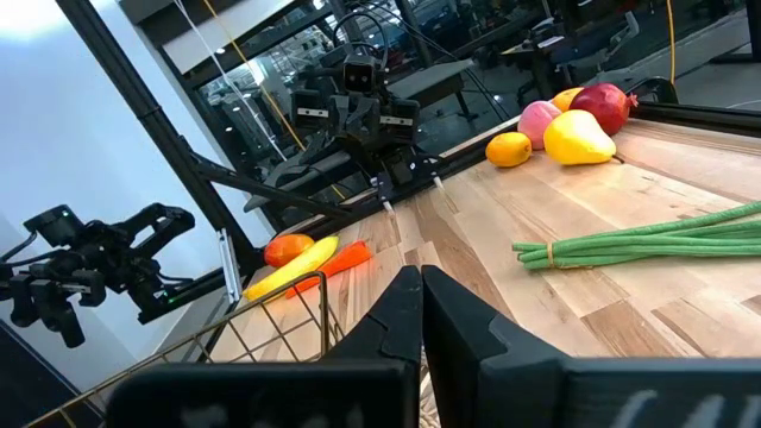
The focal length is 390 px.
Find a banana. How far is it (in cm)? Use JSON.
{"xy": [318, 253], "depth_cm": 64.7}
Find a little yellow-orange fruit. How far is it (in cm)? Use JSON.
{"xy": [508, 149], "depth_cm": 63.4}
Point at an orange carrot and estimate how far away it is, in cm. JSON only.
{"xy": [352, 256], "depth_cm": 59.6}
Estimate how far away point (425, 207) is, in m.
0.676
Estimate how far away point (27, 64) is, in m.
2.500
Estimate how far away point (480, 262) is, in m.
0.448
